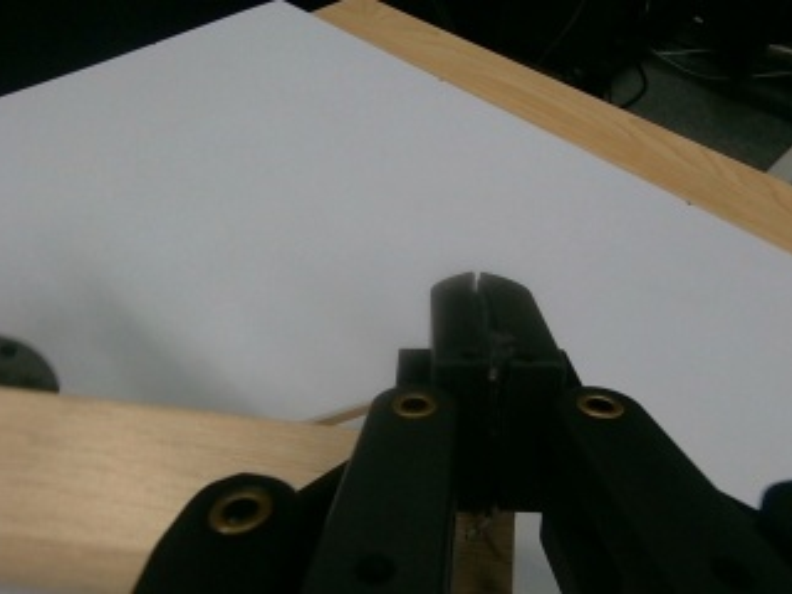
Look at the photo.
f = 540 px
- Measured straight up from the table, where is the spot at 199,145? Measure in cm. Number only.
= 0.0
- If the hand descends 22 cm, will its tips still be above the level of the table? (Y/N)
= N
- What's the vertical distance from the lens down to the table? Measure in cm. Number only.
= 20.9
